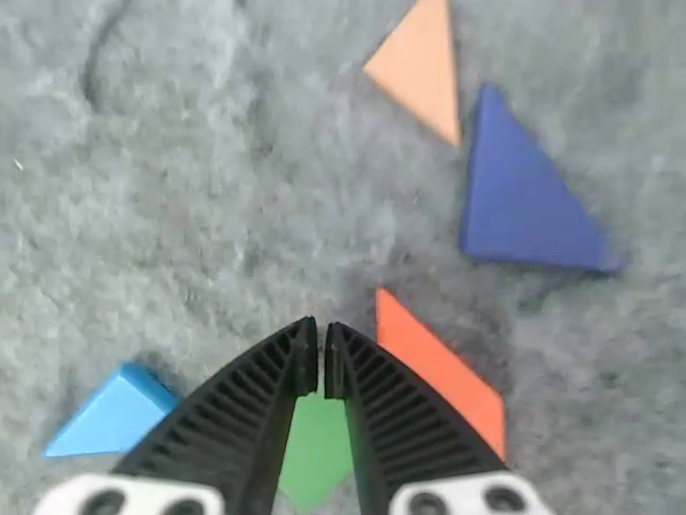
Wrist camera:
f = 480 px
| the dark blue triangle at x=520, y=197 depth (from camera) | 14 centimetres |
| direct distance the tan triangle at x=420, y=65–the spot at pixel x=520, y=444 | 12 centimetres |
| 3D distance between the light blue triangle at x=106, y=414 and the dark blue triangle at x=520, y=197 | 13 centimetres |
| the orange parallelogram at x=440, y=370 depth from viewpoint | 14 centimetres |
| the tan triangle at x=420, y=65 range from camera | 13 centimetres |
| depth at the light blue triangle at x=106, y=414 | 14 centimetres |
